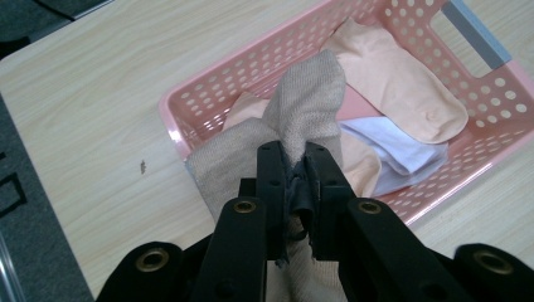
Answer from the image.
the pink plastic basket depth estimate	0.272 m.
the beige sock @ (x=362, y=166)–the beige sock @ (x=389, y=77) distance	0.123 m.
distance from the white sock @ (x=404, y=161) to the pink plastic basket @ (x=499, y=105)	0.109 m.
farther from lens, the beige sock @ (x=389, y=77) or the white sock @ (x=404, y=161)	The beige sock.
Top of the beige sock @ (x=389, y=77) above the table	0.022 m.
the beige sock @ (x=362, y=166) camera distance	0.286 m.
